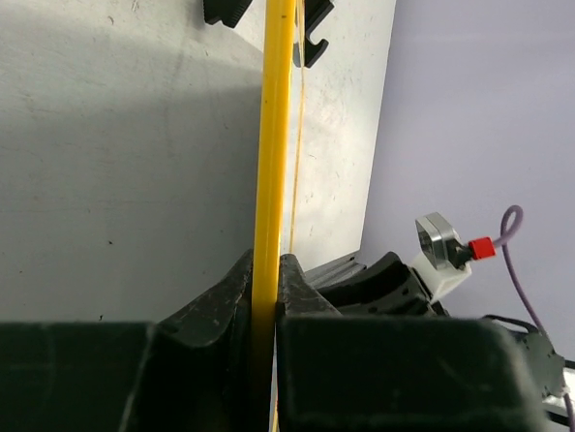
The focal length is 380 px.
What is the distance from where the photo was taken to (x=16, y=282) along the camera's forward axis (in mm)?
172

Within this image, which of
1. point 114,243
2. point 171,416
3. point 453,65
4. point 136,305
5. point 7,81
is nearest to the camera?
point 171,416

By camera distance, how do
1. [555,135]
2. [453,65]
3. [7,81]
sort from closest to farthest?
[7,81] < [555,135] < [453,65]

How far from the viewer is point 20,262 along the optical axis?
0.565 feet

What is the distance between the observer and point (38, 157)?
17.2 centimetres

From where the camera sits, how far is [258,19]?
1.053 feet

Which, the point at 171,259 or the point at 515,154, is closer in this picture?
the point at 171,259

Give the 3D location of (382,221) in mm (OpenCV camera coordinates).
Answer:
(211, 12, 844)

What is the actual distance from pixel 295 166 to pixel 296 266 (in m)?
0.325

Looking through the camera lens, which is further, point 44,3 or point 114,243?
point 114,243

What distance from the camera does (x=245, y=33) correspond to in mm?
306

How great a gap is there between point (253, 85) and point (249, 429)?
0.951 feet

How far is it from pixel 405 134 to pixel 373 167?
9.6 centimetres

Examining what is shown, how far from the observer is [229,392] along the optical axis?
0.215 ft

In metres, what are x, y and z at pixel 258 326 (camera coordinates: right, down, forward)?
(-0.007, 0.027, 0.092)

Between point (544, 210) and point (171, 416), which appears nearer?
point (171, 416)

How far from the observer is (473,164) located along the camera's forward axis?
77.2 cm

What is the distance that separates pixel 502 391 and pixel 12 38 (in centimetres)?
20.1

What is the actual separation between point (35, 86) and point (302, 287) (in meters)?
0.152

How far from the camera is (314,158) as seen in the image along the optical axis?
1.618 feet

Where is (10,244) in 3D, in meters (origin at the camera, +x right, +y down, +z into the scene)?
(-0.124, 0.013, 0.167)

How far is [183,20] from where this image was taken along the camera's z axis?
24.2 centimetres

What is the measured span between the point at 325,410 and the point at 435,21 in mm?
921
